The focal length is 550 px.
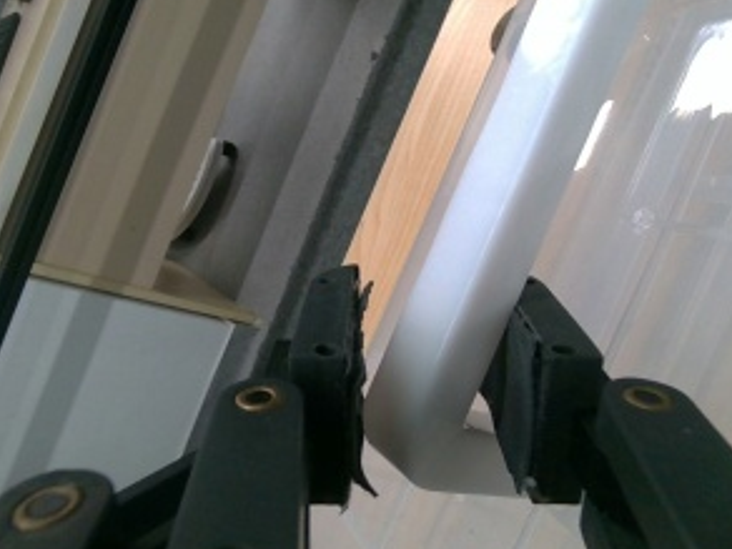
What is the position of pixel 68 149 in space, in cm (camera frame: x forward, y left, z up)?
(87.7, 48.0, 20.2)

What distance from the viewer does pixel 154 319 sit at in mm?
1371

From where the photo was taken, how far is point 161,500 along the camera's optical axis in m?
0.07

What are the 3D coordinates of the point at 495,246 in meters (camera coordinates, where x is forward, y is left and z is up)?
(0.091, -0.021, 0.005)

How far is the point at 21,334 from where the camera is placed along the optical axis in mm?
1186

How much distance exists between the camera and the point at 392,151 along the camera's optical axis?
47.9 cm

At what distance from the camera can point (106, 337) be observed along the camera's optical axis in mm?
1307

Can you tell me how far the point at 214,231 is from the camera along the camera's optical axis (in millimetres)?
1882

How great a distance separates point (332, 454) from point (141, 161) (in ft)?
4.39

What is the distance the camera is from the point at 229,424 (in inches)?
2.69

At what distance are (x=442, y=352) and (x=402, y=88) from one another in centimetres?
141.5

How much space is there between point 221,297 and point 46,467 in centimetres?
64.3

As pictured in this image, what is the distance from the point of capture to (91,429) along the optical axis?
53.11 inches

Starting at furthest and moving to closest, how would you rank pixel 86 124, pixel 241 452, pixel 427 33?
pixel 427 33 → pixel 86 124 → pixel 241 452

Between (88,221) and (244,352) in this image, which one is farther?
(244,352)

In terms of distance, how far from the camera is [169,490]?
0.07 metres

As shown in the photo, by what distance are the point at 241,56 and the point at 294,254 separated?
53.3 centimetres

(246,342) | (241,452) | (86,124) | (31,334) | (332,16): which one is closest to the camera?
(241,452)

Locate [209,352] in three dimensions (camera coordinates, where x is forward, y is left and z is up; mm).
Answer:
(1506, 434, -215)

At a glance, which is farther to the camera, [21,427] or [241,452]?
[21,427]

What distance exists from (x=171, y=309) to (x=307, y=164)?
56.9cm

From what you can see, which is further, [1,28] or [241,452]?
[1,28]

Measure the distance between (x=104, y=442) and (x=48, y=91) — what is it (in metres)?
0.85
